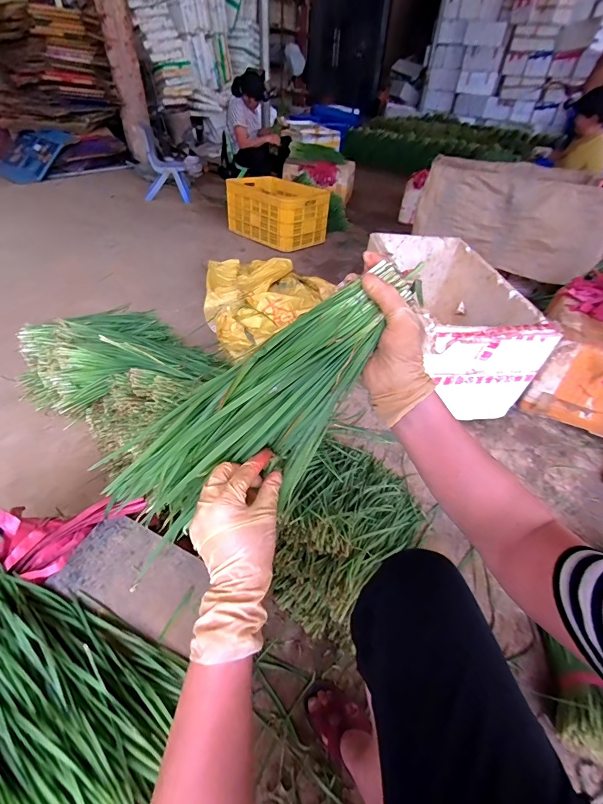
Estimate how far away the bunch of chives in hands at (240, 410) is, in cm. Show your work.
Edges: (112, 503), (376, 305)
Physical size ≈ 33.8 cm
Size in the image = sqrt((376 - 112)^2 + (503 - 305)^2) = 330 px
Focal length ≈ 360 px
Distance = focal length * physical size / size in the image = 360 * 33.8 / 330 = 36.9 cm
